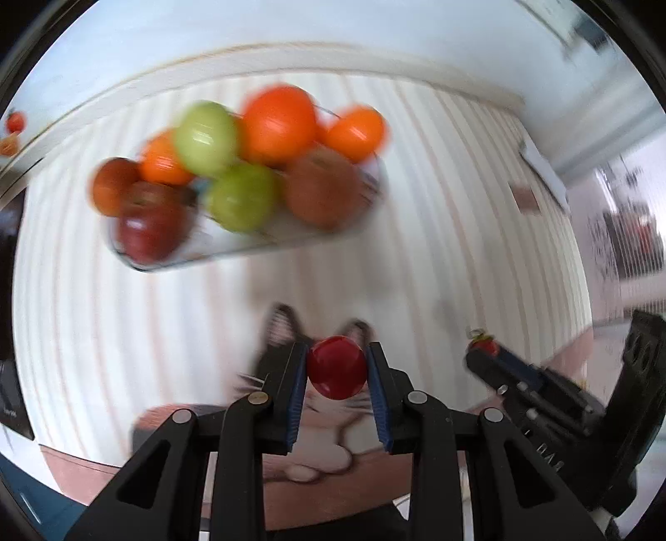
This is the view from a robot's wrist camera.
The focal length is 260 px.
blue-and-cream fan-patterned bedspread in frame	no
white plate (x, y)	[258, 246]
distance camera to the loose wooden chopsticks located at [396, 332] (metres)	loose wooden chopsticks not visible
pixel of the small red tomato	[336, 367]
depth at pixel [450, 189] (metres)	0.28
